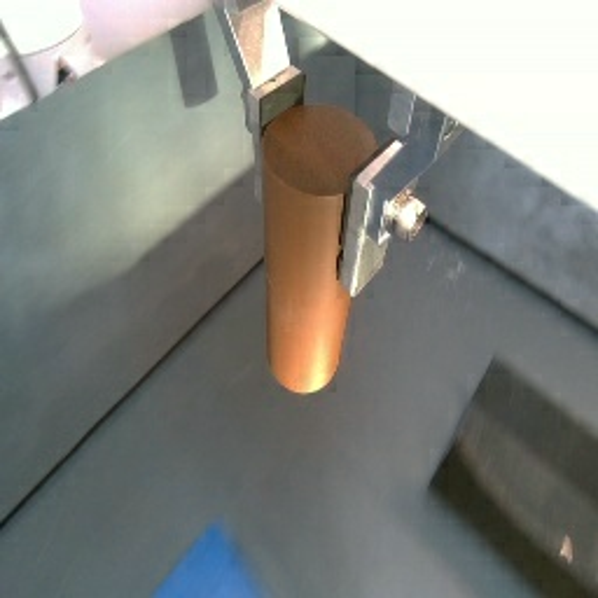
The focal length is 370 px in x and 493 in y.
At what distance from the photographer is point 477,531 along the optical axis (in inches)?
11.57

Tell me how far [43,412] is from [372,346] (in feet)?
1.02

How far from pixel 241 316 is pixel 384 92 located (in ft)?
0.96

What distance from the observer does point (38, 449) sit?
31.6 centimetres

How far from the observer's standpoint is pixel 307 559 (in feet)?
0.95

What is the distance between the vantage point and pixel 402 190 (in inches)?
4.21

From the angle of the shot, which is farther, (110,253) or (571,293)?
(571,293)

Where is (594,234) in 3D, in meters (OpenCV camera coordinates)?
(0.318, -0.053, 0.380)

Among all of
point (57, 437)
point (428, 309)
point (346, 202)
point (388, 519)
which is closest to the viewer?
point (346, 202)

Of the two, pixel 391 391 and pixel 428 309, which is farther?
pixel 428 309

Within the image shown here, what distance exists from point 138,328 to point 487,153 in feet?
1.37

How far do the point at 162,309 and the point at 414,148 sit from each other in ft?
1.06

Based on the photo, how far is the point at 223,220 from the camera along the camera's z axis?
15.83 inches

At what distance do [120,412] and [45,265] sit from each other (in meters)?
0.12

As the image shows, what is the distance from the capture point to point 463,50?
0.216 feet

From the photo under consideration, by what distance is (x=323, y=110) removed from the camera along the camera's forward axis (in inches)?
5.53

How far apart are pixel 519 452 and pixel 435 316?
0.13 m

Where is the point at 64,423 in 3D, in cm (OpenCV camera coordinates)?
(-20.5, 8.3, 32.6)

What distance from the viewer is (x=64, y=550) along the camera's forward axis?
29.5 cm

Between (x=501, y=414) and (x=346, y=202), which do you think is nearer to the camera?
(x=346, y=202)

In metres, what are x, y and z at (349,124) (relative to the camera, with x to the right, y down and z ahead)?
(0.021, -0.050, 0.137)

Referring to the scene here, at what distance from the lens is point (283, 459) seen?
0.33 m

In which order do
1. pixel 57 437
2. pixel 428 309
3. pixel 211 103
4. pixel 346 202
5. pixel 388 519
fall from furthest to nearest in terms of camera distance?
pixel 428 309
pixel 211 103
pixel 57 437
pixel 388 519
pixel 346 202
